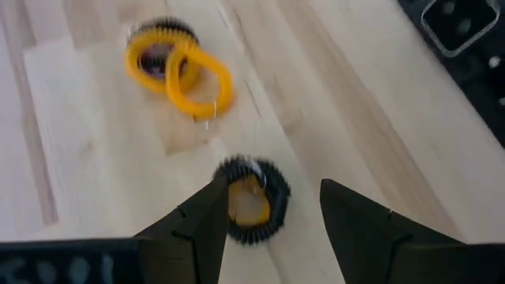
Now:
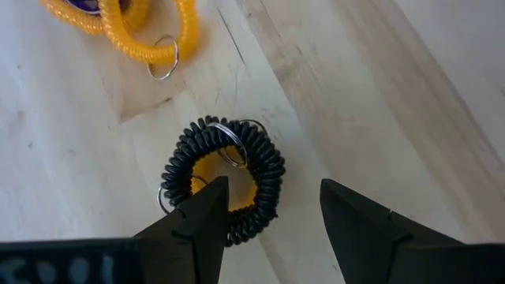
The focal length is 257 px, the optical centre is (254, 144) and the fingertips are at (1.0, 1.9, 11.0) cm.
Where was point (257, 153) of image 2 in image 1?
[271, 180]
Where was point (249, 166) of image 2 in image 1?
[265, 189]
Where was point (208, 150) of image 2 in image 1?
[235, 178]
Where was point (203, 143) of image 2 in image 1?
[232, 173]
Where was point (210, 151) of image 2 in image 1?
[236, 179]
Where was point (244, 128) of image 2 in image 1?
[262, 162]
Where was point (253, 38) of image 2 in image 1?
[268, 103]
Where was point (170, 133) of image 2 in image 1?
[205, 166]
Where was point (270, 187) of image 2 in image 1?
[280, 204]
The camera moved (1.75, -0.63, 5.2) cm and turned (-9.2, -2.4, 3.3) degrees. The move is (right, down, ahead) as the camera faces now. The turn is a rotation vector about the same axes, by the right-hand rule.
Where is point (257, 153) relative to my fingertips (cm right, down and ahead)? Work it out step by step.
Match in image 1: (271, 180)
Lens distortion: small
With the camera's turn undone = (271, 180) rotated by (9.2, 2.4, -3.3) degrees = (283, 137)
Disparity in x = 283 − 257 = 26 px
Pixels from centre = 283 − 254 = 29 px
Depth = (focal length × move right − pixels from centre × move ahead) ÷ disparity = (257 × 1.75 − 29 × 5.2) ÷ 26 = (449.75 − 150.8) ÷ 26 = 298.95 ÷ 26 = 11.5 cm
Right of the camera = (x − centre x) × depth ÷ focal length = (257 − 254) × 11.5 ÷ 257 = 0.1 cm
Down from the camera = (y − centre y) × depth ÷ focal length = (153 − 144) × 11.5 ÷ 257 = 0.4 cm
Offset = (right, down, depth) − fingertips = (0.1, 0.4, 11.5) − (1.0, 1.9, 11.0) = (-0.9, -1.5, 0.5) cm
Between the fingers? maybe
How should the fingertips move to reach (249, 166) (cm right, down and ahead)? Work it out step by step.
Match in image 1: (265, 189)
Lens distortion: small
With the camera's turn undone = (265, 189) rotated by (9.2, 2.4, -3.3) degrees = (277, 146)
Disparity in x = 277 − 249 = 28 px
Pixels from centre = 277 − 254 = 23 px
Depth = (focal length × move right − pixels from centre × move ahead) ÷ disparity = (257 × 1.75 − 23 × 5.2) ÷ 28 = (449.75 − 119.6) ÷ 28 = 330.15 ÷ 28 = 11.8 cm
Right of the camera = (x − centre x) × depth ÷ focal length = (249 − 254) × 11.8 ÷ 257 = -0.2 cm
Down from the camera = (y − centre y) × depth ÷ focal length = (166 − 144) × 11.8 ÷ 257 = 1.0 cm
Offset = (right, down, depth) − fingertips = (-0.2, 1.0, 11.8) − (1.0, 1.9, 11.0) = (-1.2, -0.9, 0.8) cm
Between the fingers? maybe
